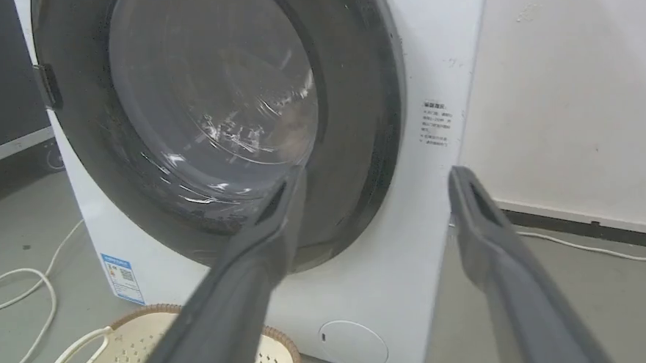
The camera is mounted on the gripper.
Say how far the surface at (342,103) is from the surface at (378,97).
Around 1.7 in
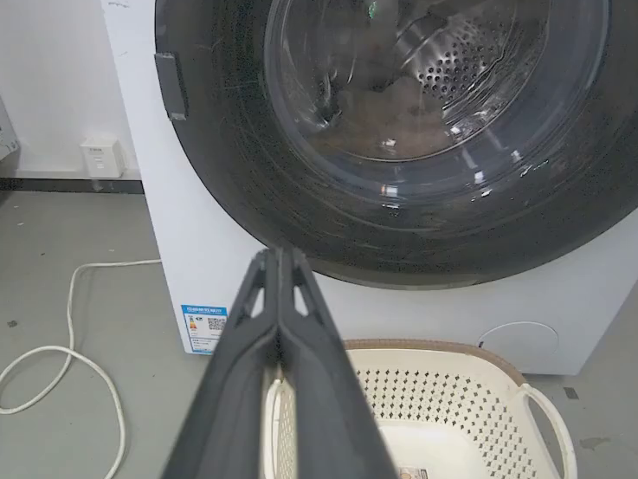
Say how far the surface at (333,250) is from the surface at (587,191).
Around 10.2 in
